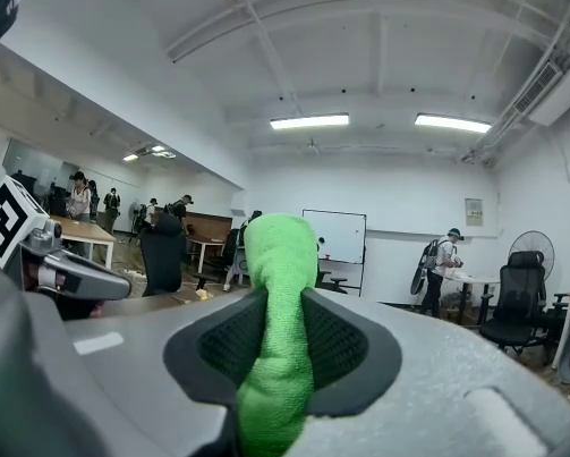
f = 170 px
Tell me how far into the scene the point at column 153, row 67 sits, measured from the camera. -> roughly 130.1 cm
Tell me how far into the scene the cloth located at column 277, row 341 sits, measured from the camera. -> roughly 9.6 cm
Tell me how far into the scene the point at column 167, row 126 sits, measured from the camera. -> roughly 183.2 cm
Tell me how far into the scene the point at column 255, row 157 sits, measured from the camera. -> roughly 394.1 cm
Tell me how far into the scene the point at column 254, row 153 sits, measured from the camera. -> roughly 381.6 cm
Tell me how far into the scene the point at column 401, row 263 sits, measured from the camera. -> roughly 277.1 cm
